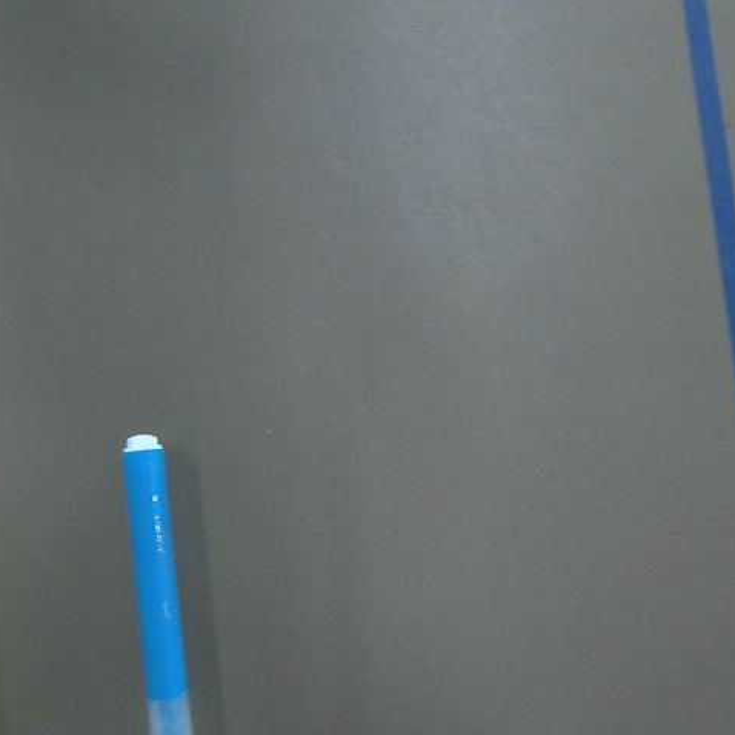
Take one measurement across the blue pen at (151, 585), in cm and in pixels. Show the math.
Real size: about 1.4 cm
Edges: (137, 587), (176, 583)
Size in pixels = sqrt((176 - 137)^2 + (587 - 583)^2) = 39 px
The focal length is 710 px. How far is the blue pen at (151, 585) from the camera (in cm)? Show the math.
Depth = focal length * real size / size in pixels = 710 * 1.4 / 39 = 25.5 cm
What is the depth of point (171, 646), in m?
0.267
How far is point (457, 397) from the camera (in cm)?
28.7
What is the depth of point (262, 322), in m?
0.294
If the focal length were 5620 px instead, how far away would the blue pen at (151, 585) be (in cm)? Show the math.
Depth = focal length * real size / size in pixels = 5620 * 1.4 / 39 = 201.7 cm
